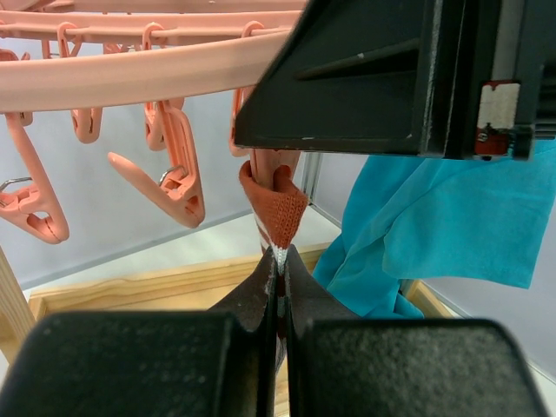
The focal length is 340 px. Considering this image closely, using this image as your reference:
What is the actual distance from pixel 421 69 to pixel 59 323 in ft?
0.262

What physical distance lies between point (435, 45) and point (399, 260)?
303 millimetres

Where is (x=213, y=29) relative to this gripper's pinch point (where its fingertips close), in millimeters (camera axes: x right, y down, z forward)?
(-36, -115, 31)

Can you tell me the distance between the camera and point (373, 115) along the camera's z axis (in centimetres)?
9.1

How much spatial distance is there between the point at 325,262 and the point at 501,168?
33.5 centimetres

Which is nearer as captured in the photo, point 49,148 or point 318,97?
point 318,97

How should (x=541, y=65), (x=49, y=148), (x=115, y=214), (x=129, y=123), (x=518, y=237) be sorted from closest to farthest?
(x=541, y=65) → (x=518, y=237) → (x=49, y=148) → (x=129, y=123) → (x=115, y=214)

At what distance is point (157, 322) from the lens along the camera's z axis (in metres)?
0.034

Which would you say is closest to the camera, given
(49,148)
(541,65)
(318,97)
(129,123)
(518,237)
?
(541,65)

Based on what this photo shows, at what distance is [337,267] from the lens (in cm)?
57.4

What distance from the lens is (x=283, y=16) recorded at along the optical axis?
0.560ft

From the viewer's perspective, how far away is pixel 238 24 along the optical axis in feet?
0.586

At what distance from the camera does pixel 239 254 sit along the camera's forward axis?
643mm

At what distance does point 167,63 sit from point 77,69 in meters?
0.028

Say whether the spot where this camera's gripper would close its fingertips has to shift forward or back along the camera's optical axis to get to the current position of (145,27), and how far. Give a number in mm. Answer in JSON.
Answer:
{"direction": "forward", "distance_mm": 41}

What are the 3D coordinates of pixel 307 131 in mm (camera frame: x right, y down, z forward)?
(8, -25, 108)

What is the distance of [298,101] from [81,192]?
1.768ft

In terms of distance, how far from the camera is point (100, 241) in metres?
0.599

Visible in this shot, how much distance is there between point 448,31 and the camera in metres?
0.075

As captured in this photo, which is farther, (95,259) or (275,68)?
(95,259)

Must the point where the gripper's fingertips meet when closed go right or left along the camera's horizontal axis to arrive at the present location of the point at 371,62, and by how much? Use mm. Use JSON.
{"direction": "right", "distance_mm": 25}

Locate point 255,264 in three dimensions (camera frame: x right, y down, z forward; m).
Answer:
(-0.045, 0.091, 0.564)

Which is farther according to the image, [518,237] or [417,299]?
[417,299]

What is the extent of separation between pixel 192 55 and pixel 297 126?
0.043 metres

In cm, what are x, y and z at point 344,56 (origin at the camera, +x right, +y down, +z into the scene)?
(1.7, -4.3, 9.6)

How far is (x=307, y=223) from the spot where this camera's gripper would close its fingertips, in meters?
0.609

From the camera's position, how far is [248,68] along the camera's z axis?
0.121 metres
